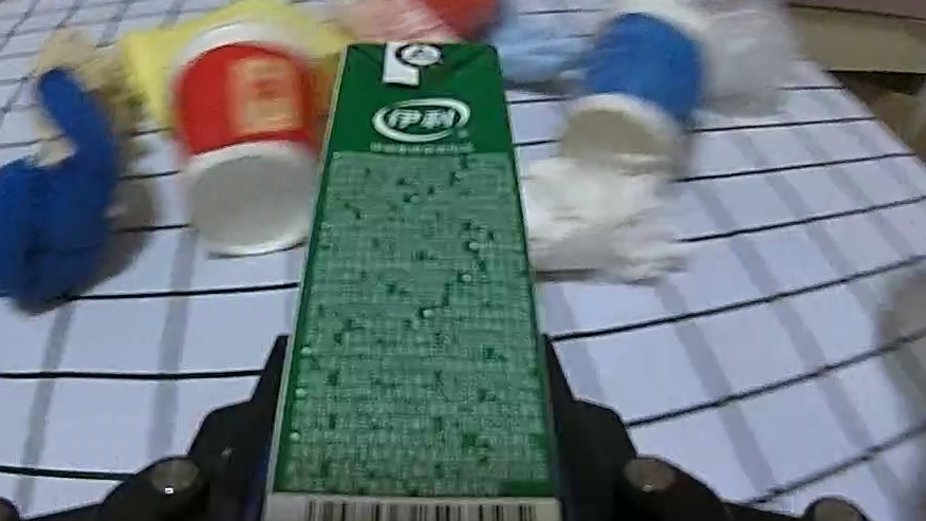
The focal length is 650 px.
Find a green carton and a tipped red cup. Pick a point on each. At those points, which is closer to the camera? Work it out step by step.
Green carton: pixel (418, 270), depth: about 10.3 cm
Tipped red cup: pixel (245, 143), depth: about 22.3 cm
Compare the depths: 10.3 < 22.3
Answer: green carton
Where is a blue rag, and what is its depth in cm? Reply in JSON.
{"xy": [48, 206], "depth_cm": 20.9}
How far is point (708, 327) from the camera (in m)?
0.216
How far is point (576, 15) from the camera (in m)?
0.432
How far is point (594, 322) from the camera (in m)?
0.220
